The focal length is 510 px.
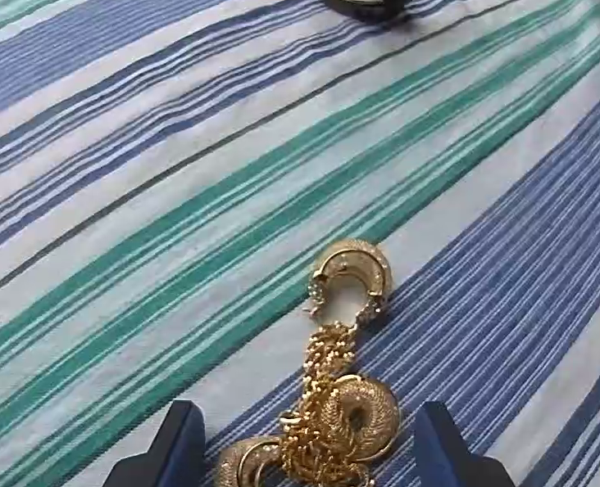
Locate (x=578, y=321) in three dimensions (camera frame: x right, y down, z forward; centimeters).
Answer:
(9.3, 2.5, 15.0)

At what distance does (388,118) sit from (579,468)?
140 millimetres

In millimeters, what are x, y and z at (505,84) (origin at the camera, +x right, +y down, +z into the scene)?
(92, -73, 208)

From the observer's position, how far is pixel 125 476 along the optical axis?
0.084 m

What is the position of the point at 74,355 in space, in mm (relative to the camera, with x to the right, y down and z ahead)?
(-63, 30, 129)

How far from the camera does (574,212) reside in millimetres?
173

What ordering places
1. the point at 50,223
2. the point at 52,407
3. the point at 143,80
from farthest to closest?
the point at 143,80, the point at 50,223, the point at 52,407

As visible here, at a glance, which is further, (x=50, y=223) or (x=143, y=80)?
(x=143, y=80)

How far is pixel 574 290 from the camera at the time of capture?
0.509 ft

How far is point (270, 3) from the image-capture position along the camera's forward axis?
8.69 inches

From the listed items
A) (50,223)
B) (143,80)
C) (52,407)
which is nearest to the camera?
(52,407)

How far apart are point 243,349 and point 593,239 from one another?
0.134m

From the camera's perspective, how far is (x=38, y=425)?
0.117 meters

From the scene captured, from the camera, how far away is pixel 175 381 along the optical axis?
0.129m

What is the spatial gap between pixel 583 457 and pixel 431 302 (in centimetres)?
6.9

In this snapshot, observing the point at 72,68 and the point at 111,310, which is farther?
the point at 72,68

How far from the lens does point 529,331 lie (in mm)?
146

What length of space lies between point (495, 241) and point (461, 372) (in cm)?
5.0

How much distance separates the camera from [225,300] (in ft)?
0.466

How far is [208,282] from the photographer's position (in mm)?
145

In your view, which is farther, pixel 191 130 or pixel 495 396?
pixel 191 130

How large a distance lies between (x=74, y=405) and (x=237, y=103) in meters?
0.119

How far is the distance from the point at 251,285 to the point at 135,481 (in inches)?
2.85
